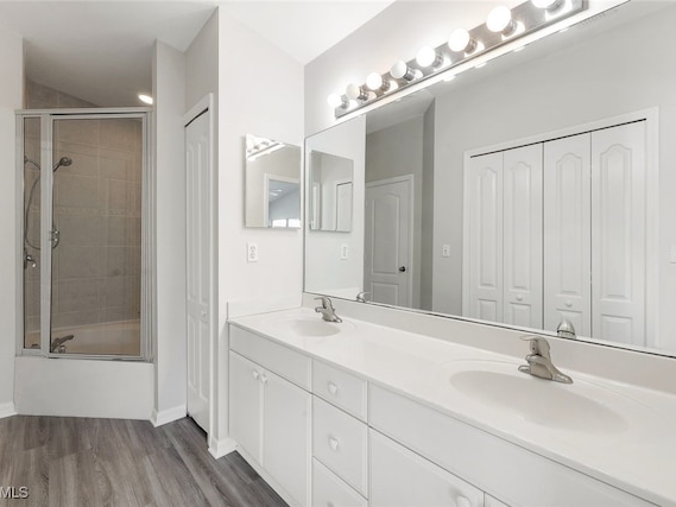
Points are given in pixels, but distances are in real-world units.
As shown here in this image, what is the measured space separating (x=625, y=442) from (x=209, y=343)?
175 cm

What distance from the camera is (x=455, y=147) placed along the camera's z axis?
143 centimetres

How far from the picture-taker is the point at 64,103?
2.82m

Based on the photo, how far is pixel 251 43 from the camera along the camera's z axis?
6.19ft

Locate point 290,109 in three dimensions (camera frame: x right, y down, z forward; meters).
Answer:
(-0.31, -0.93, 2.11)

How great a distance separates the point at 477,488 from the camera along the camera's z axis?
0.79 meters

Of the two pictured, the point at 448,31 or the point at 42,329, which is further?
the point at 42,329

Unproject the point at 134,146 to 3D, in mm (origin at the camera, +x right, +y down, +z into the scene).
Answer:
(-1439, -754, 2258)

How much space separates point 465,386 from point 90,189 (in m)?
2.72

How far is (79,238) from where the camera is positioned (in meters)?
2.33

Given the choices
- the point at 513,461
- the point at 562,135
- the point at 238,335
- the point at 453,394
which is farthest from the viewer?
the point at 238,335

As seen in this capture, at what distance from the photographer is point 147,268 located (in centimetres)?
222

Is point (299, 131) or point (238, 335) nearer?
point (238, 335)

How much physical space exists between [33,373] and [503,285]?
113 inches

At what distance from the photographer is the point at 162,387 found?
2.10 meters

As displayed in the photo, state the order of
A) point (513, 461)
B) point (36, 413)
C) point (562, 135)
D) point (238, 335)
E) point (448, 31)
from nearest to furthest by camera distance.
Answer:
point (513, 461) < point (562, 135) < point (448, 31) < point (238, 335) < point (36, 413)

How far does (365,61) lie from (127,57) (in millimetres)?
1785

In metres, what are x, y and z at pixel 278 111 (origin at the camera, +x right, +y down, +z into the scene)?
(-0.38, -0.89, 2.04)

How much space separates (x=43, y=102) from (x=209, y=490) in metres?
3.27

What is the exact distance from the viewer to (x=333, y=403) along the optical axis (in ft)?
3.84

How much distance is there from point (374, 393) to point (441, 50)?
1445 millimetres

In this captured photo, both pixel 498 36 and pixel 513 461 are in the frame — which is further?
pixel 498 36

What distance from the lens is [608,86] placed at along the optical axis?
105cm
